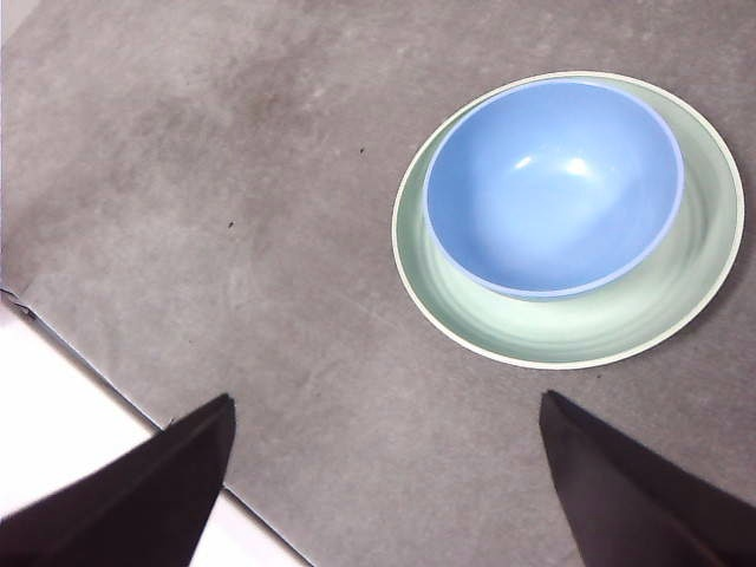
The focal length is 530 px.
[request] Measured only along the gripper's pointing direction, how far away from the fingertips is the green plate at 605,325?
[reply] 17.4 centimetres
[request] how far to strafe and how far to raise or lower to aim at the blue bowl at 552,189
[reply] 10.9 centimetres right / 0.1 centimetres up
[request] how much to nudge the hand left or right for the green plate at 605,325
[reply] 12.5 centimetres right
[request] If the gripper moves 20 centimetres in the direction it points, is it still short of the blue bowl at 552,189, or not?
[reply] Yep
